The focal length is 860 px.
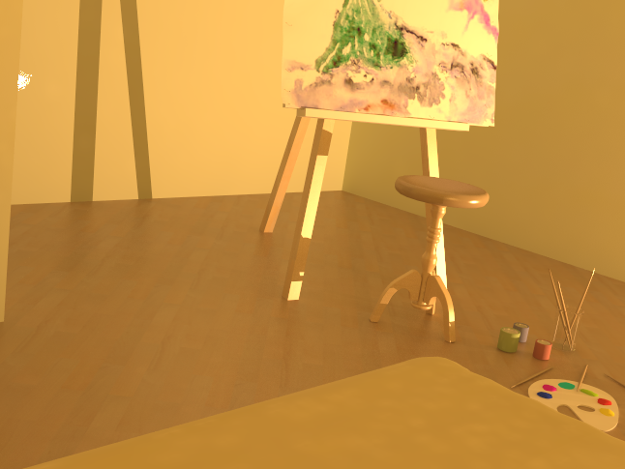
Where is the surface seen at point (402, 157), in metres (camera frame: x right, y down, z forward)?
(0.57, -0.49, 5.40)

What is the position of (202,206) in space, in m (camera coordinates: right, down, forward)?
(-0.60, -0.15, 4.73)

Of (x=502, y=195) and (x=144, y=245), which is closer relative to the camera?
(x=144, y=245)

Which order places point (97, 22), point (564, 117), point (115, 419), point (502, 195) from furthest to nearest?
point (502, 195) → point (564, 117) → point (97, 22) → point (115, 419)

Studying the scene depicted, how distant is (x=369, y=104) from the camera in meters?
3.38

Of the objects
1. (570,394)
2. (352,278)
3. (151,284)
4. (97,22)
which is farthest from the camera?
(97,22)

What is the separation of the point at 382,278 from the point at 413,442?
8.13ft

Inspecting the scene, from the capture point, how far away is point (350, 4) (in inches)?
130

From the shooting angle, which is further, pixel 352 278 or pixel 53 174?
pixel 53 174

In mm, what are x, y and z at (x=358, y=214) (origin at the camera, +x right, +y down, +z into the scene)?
(275, -121, 5112)

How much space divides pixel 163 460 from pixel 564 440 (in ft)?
2.23

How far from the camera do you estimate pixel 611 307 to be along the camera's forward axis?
3.88 metres

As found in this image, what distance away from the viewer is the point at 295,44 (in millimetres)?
3200

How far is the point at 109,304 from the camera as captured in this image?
3032mm

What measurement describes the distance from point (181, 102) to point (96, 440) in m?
2.88

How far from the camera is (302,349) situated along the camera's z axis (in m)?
2.86

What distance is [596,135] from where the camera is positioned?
4.45 metres

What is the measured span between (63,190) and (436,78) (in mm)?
1982

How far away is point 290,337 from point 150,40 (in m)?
2.16

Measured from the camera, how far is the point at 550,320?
356cm

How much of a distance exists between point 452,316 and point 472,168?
2067mm

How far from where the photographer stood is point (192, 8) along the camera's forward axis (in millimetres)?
4588

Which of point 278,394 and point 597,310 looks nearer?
point 278,394
